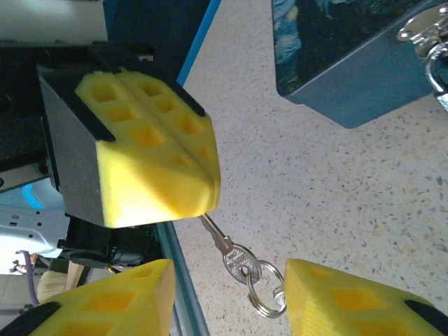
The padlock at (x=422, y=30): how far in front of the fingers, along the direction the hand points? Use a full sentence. In the pointing direction, the distance still to close between the jaws and the padlock at (x=422, y=30) is 7.9 centimetres.
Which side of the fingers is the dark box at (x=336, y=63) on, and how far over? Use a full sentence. Laterally, the dark box at (x=336, y=63) lies away from the gripper tips by 6.1 centimetres right.
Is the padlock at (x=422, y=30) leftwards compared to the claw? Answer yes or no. no
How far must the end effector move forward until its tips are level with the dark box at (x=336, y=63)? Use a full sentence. The forward distance from the fingertips along the gripper's pointing direction to the dark box at (x=336, y=63) is 9.6 centimetres.
